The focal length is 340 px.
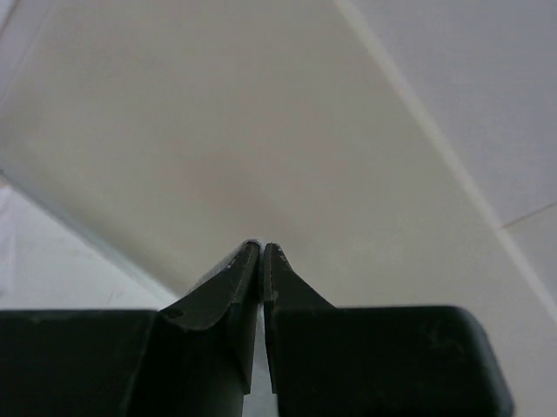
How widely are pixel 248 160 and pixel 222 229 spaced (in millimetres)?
142

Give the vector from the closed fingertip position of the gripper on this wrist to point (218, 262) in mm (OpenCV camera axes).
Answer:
(-92, 73, 463)

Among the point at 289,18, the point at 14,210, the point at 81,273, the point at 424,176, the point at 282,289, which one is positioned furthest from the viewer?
the point at 81,273

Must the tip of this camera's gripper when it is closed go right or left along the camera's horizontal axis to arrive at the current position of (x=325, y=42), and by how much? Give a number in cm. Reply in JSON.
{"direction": "right", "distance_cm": 6.5}

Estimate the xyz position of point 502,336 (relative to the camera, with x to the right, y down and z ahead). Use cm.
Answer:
(41.1, 22.0, 59.7)

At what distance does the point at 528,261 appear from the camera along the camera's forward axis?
52.2 centimetres

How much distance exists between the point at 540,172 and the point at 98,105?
60.7 cm

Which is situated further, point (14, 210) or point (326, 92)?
point (14, 210)

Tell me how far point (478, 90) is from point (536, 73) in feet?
0.20

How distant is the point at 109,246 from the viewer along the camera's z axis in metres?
0.60

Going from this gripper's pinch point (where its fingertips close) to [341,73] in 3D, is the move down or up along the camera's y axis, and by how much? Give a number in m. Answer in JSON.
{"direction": "up", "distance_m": 0.180}

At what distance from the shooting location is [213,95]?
0.43 m

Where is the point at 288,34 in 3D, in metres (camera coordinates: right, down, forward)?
(0.019, -0.202, 0.379)

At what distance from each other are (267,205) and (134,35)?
282 mm

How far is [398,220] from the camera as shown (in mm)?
493

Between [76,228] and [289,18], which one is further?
[76,228]

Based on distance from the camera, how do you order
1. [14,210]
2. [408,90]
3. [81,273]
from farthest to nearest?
1. [81,273]
2. [14,210]
3. [408,90]

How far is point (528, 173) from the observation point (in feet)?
1.47

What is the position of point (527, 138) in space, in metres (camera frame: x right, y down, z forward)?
(0.324, -0.095, 0.425)

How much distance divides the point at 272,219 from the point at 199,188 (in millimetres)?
122

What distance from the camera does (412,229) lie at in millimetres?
499

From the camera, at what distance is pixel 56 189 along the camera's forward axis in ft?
1.86

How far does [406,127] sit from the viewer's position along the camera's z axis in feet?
1.38

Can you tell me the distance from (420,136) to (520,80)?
0.403 feet

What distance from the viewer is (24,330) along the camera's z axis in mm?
32

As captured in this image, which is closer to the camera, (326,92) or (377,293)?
(326,92)

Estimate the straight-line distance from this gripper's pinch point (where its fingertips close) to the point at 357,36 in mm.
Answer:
324
